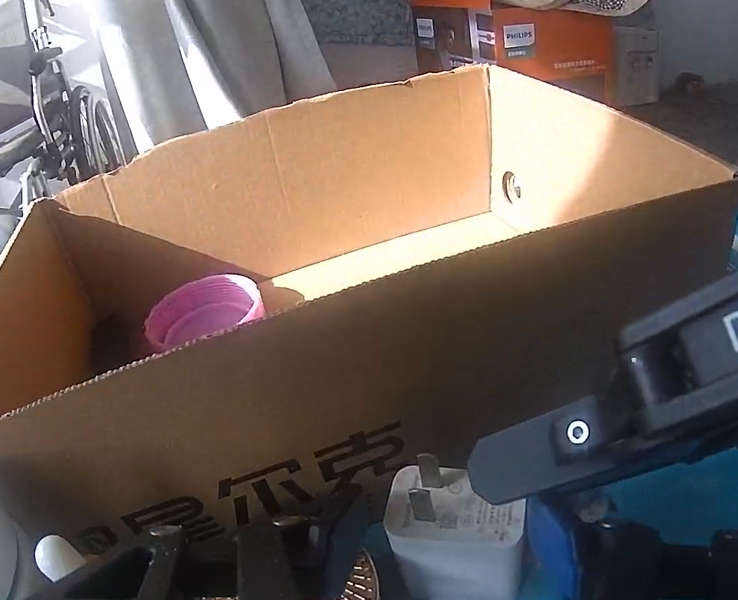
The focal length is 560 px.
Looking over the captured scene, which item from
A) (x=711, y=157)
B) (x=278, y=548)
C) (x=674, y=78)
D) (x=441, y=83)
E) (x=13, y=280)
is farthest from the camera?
(x=674, y=78)

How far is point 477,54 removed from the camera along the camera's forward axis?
4.660 ft

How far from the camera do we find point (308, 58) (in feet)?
4.54

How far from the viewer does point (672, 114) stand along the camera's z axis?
2067 millimetres

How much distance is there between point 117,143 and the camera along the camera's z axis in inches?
55.41

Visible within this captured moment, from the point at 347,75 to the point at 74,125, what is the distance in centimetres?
103.4

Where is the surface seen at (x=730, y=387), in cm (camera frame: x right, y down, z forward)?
(5.2, 1.2, 6.7)

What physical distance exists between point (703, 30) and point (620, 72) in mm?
776

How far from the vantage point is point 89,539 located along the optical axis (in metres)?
0.17

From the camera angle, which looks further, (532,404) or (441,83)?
(441,83)

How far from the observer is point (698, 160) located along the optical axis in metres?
0.21

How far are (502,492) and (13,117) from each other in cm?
178.9

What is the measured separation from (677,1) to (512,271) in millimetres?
2847

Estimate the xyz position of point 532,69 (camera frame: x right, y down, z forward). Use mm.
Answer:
(427, -645, 1399)

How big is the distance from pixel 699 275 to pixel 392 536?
0.534ft

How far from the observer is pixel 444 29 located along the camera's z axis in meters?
1.50

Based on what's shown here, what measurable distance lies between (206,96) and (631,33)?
1794 millimetres

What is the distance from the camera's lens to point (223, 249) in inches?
14.52

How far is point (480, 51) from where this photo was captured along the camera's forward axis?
1.40 meters

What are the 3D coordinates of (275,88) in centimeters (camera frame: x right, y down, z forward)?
(-25.4, -55.3, 137.5)

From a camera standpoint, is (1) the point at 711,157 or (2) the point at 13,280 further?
(2) the point at 13,280

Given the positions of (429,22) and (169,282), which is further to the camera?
(429,22)

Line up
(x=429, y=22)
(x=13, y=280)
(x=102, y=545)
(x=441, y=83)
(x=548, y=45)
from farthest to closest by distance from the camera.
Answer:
(x=429, y=22) → (x=548, y=45) → (x=441, y=83) → (x=13, y=280) → (x=102, y=545)
